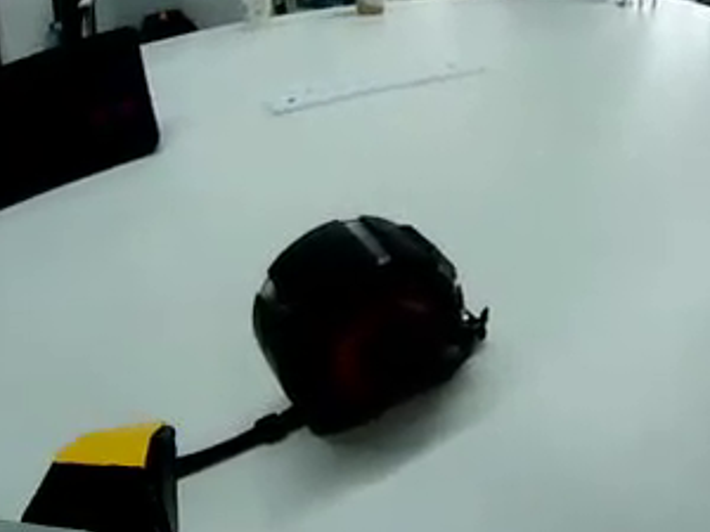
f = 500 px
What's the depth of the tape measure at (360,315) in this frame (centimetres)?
I'd estimate 18.1 centimetres.
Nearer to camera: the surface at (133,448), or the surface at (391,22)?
The closer one is the surface at (133,448).
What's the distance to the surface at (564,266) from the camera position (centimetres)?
Its depth is about 30.1 centimetres.
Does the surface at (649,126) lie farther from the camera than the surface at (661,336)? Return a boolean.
true
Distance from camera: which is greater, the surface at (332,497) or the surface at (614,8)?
I think the surface at (614,8).
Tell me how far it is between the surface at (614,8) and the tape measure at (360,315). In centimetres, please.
Looks like 145.6 centimetres.
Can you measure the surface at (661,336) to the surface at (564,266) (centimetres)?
The distance is about 8.2 centimetres.
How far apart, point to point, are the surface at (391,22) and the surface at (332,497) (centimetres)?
About 95.5 centimetres apart.
